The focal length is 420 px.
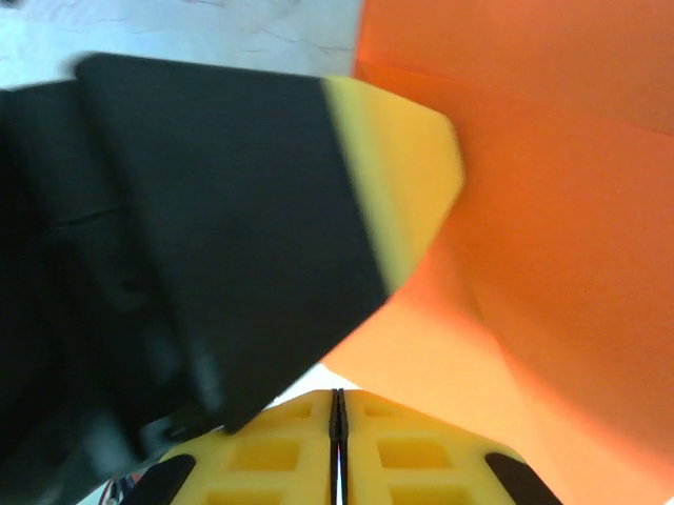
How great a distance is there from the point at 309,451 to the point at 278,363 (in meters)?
0.014

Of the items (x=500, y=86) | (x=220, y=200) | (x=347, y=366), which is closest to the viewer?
(x=220, y=200)

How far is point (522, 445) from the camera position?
4.35 inches

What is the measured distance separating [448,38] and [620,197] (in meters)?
0.047

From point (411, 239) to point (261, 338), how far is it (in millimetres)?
29

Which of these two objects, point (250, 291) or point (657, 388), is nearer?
point (250, 291)

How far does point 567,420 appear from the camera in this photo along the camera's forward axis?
10.0 centimetres

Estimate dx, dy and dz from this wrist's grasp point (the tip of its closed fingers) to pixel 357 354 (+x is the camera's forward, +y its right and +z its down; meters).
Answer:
(0.043, 0.007, -0.002)

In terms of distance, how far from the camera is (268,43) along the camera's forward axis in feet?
0.375

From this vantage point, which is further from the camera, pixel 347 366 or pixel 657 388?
pixel 347 366

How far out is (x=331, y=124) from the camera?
0.199 ft

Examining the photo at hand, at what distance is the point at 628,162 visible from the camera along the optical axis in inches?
2.96

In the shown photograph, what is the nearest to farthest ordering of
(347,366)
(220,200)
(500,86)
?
1. (220,200)
2. (500,86)
3. (347,366)

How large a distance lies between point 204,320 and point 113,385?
0.020m

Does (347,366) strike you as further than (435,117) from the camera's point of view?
Yes

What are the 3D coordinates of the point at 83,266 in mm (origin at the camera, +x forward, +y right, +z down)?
(60, -36, 2)

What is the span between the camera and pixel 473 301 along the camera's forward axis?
10.4cm

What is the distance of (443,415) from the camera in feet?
0.405

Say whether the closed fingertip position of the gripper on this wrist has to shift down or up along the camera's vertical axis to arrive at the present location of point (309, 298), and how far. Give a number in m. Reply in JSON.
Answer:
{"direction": "up", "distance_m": 0.028}

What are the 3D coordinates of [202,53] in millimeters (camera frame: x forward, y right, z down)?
(130, -41, -64)

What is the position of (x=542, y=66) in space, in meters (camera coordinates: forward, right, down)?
(0.078, 0.040, -0.036)

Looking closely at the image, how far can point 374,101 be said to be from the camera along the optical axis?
0.215 ft

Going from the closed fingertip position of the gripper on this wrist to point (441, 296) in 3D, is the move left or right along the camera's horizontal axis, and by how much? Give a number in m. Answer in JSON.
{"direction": "right", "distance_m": 0.027}

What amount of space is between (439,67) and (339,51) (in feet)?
0.088

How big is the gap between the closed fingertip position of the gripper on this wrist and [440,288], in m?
0.041

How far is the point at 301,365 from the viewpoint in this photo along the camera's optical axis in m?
0.066

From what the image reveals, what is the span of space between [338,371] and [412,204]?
8.9cm
